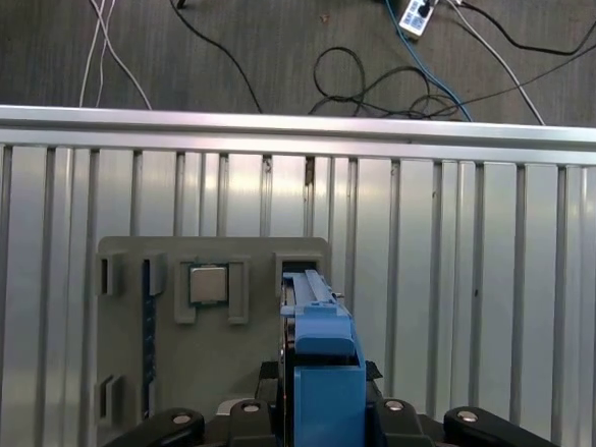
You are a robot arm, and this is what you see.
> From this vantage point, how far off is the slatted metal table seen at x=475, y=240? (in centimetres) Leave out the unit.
38.7
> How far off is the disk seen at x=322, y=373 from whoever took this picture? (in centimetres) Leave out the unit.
11.9
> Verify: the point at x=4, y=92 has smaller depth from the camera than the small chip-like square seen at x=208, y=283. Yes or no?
No
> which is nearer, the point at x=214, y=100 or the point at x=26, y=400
point at x=26, y=400
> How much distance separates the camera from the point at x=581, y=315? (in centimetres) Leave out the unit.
38.4
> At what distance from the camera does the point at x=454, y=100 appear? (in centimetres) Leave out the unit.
125.3
